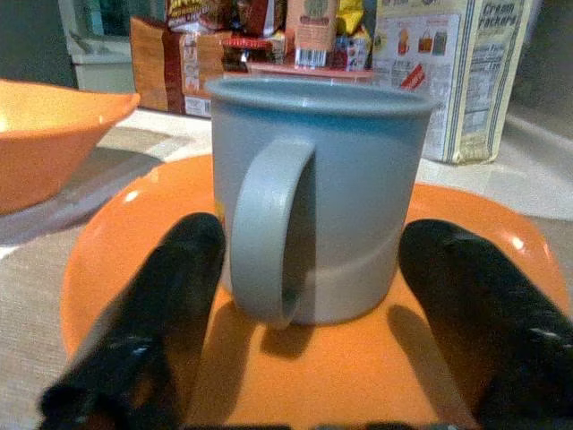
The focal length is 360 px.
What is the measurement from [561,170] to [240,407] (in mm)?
363

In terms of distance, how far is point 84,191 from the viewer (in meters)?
0.240

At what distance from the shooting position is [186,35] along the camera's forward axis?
0.464m

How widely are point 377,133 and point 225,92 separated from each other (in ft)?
0.148

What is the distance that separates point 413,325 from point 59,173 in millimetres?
204

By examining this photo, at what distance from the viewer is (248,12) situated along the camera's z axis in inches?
17.25

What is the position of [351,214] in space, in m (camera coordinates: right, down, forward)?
(0.020, 0.001, 0.110)

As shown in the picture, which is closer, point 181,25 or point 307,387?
point 307,387

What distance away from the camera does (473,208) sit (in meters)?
0.211

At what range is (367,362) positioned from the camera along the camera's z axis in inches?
4.41

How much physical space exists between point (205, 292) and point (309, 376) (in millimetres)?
44

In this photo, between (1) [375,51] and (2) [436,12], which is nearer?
(2) [436,12]

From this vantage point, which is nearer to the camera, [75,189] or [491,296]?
[491,296]

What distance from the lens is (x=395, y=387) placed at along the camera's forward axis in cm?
10.3

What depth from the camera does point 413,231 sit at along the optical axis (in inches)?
4.09

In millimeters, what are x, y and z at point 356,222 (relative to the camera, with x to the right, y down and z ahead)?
(22, 4, 112)

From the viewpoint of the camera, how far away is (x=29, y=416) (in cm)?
10.0
